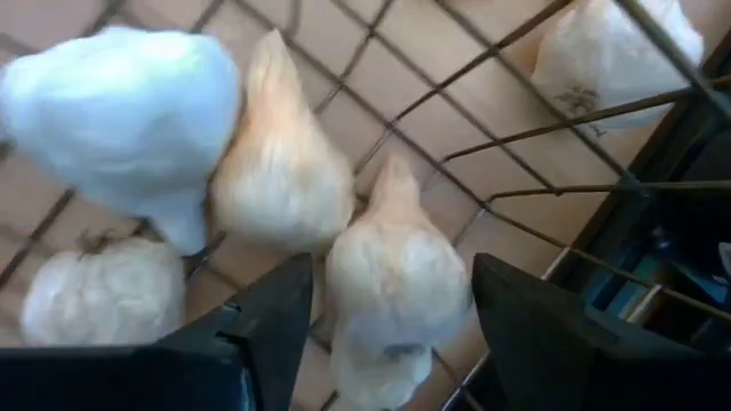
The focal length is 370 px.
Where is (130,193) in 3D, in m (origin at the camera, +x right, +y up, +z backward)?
(-0.061, 0.003, -0.095)

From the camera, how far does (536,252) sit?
14.6 cm

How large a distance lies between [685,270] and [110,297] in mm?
192

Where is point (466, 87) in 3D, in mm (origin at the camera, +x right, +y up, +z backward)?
(36, 43, -133)

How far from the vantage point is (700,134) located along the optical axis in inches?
5.20

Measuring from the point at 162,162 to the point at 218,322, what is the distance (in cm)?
4.8

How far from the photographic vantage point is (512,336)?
7.9 centimetres

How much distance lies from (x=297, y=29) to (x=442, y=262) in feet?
0.299

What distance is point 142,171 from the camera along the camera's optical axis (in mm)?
90

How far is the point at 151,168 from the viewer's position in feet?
0.295

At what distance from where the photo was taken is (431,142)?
0.135 m

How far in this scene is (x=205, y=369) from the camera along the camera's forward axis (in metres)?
0.036

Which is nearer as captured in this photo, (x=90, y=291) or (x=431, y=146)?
(x=90, y=291)

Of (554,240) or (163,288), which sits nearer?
(163,288)

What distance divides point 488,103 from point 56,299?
146 millimetres

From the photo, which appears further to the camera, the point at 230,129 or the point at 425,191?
the point at 425,191

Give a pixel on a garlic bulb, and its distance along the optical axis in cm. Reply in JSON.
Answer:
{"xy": [393, 284], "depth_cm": 9.0}

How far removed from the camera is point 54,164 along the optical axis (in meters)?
0.085
